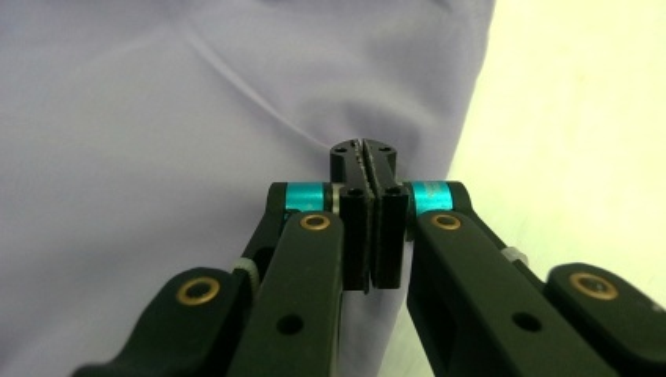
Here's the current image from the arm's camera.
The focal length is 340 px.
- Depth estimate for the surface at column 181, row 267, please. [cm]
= 10.3
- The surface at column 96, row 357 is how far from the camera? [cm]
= 9.2
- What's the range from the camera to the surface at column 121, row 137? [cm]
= 11.8
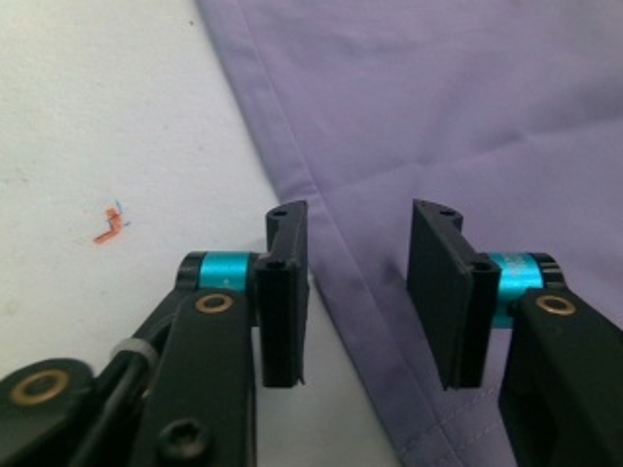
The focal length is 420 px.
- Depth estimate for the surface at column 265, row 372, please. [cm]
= 8.1
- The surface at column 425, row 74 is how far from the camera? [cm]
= 15.6
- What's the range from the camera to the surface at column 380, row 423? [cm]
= 9.3
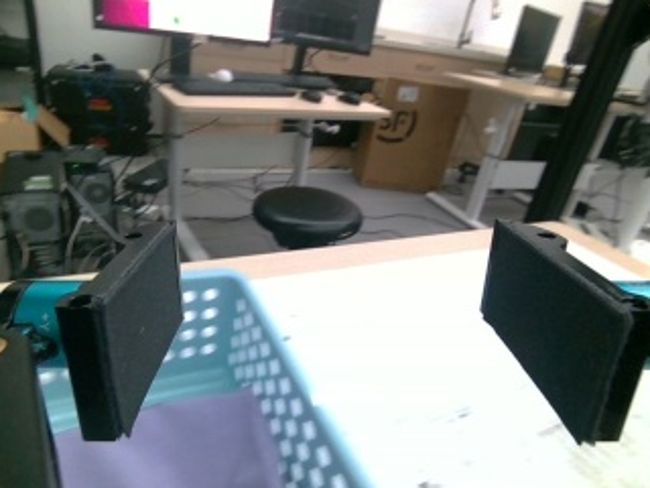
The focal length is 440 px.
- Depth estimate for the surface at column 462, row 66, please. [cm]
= 308.4
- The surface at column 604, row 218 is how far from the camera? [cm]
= 279.9
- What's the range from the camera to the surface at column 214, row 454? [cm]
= 26.4
